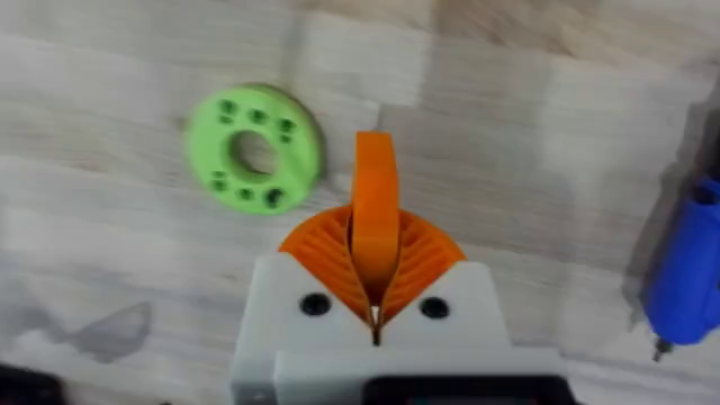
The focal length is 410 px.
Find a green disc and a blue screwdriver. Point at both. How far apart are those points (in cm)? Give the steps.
Green disc: pixel (251, 107), depth ≈ 25.9 cm
Blue screwdriver: pixel (683, 293), depth ≈ 26.5 cm
Difference across the image ≈ 30.1 cm
Depth difference = 26.5 - 25.9 = 0.6 cm
Total distance = √(difference across the image² + depth difference²) = √(30.1² + 0.6²) = 30.1 cm
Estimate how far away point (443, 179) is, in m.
0.290
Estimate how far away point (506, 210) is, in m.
0.296
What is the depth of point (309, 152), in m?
0.269
